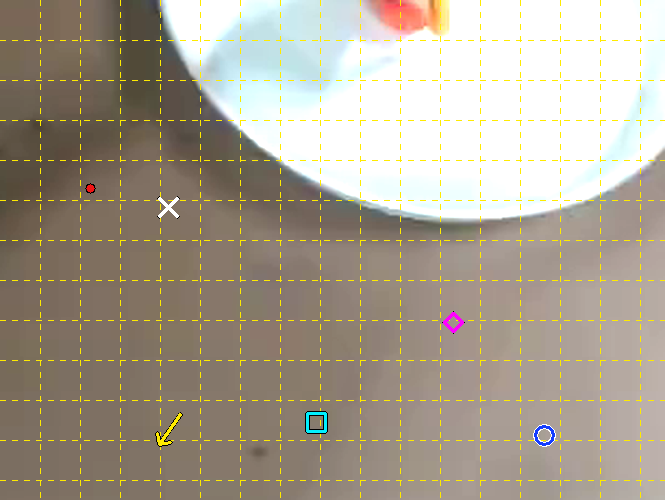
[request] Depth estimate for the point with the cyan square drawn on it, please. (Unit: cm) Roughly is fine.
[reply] The point with the cyan square drawn on it sits about 23 cm away.
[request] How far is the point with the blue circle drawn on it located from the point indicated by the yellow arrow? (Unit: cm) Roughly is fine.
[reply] About 11 cm apart.
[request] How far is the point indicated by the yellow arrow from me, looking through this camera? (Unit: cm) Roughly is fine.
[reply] 23 cm from the camera.
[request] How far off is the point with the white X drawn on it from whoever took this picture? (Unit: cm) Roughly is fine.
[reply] The camera is 26 cm from the point with the white X drawn on it.
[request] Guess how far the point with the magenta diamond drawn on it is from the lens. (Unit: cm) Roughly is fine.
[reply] Estimated at 25 cm.
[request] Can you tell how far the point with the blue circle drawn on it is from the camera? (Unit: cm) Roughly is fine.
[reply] I'd say 24 cm.
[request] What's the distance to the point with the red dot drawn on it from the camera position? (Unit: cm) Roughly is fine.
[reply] Its depth is about 26 cm.
